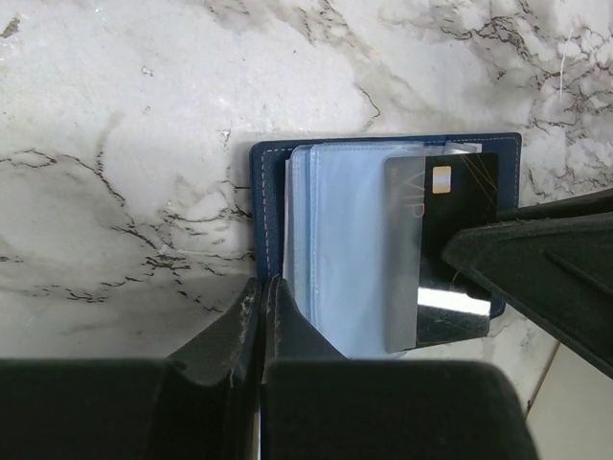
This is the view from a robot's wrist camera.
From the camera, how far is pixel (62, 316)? 0.122 metres.
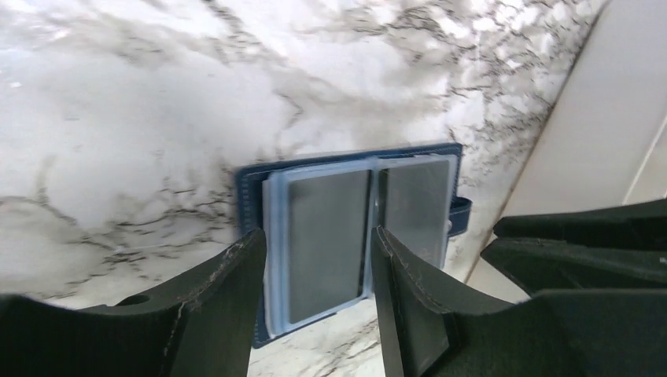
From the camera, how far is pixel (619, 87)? 0.268 metres.
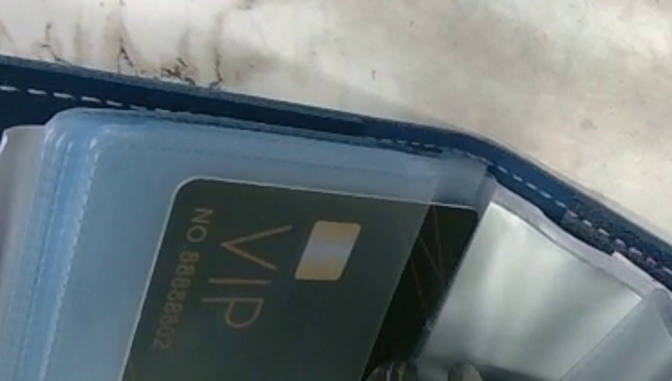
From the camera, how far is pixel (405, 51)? 0.145 metres.
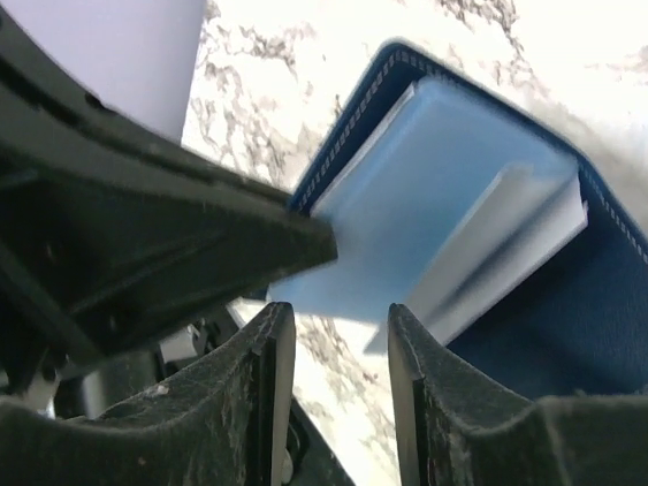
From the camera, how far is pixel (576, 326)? 0.149 metres.
